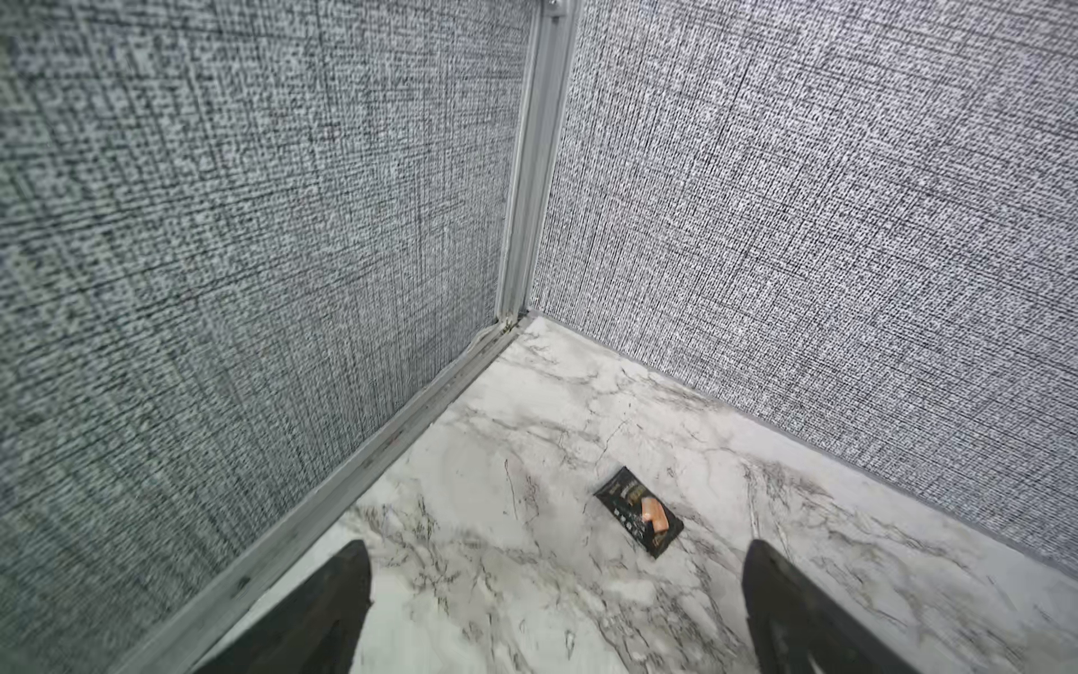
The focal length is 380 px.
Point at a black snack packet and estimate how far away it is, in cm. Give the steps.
Pixel: (638, 509)
Opposite edges: (624, 527), (654, 496)
Apparent size = √((654 − 624)² + (527 − 496)²) = 43 px
Physical size ≈ 3.9 cm
Depth = focal length × physical size ÷ apparent size = 380 × 3.9 ÷ 43 = 34.5 cm
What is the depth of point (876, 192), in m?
0.382
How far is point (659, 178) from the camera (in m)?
0.457
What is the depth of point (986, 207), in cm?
35.4
